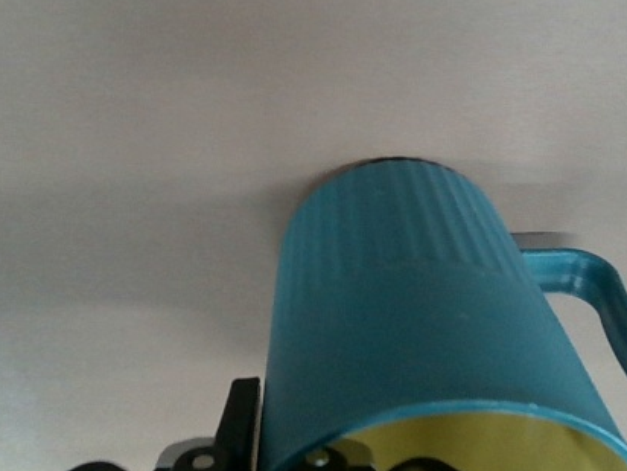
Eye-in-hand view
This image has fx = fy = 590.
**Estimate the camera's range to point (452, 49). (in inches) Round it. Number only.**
6

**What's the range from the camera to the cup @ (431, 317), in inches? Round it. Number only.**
5

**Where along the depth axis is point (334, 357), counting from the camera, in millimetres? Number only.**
121

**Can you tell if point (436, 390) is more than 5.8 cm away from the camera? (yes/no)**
Yes

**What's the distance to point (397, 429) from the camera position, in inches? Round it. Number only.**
7

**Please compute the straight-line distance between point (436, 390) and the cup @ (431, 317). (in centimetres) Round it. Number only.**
2

